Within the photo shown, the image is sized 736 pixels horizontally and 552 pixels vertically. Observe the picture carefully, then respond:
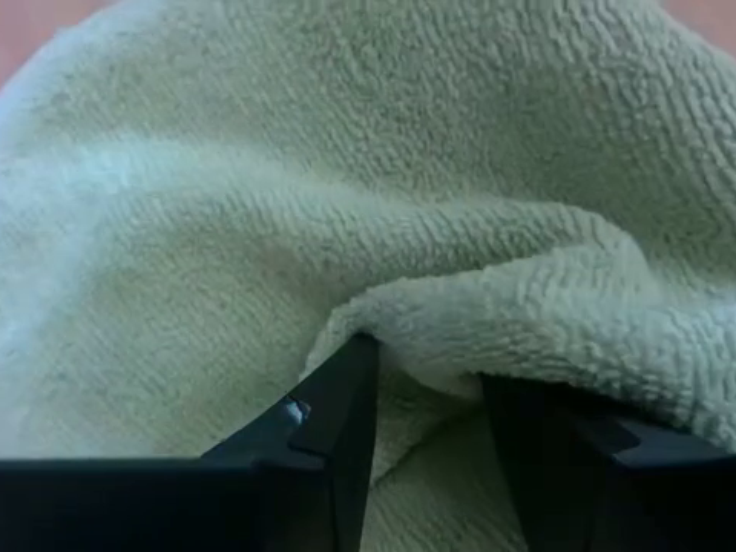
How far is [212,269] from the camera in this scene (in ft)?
0.385

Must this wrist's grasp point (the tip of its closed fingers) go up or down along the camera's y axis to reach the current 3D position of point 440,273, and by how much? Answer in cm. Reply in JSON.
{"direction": "up", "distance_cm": 1.8}

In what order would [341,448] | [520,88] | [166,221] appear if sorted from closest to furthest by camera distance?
[341,448]
[520,88]
[166,221]

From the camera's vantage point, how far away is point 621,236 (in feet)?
0.294

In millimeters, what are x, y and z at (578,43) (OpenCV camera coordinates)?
(38, -42, 87)

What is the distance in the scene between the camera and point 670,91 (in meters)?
0.082

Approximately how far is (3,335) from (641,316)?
0.146 meters

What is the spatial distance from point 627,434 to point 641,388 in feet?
0.045

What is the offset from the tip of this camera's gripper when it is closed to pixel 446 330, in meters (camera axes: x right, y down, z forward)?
(-0.002, -0.008, -0.018)

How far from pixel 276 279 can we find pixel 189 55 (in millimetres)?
55

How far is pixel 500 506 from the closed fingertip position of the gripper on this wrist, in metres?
0.037

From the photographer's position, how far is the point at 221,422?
123mm

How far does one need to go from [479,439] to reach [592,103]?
7.4cm

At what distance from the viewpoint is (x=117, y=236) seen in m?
0.119

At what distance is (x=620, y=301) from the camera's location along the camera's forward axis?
0.263 ft

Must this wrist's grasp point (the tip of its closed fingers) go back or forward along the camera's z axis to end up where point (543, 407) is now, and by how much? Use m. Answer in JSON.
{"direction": "back", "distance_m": 0.034}

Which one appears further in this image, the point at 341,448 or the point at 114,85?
the point at 114,85

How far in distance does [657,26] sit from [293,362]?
0.325ft

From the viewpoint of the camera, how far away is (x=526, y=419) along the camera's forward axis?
0.081 meters

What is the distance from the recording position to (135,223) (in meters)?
0.117

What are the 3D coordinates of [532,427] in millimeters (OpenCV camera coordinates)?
(27, 24, 79)

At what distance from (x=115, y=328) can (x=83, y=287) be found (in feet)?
0.041

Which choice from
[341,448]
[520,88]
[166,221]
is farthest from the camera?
[166,221]

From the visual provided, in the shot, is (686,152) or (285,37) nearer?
(686,152)

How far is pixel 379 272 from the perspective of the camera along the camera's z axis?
0.106m

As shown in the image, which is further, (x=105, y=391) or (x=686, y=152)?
(x=105, y=391)

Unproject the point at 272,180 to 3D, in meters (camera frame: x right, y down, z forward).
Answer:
(-0.021, -0.022, 0.113)
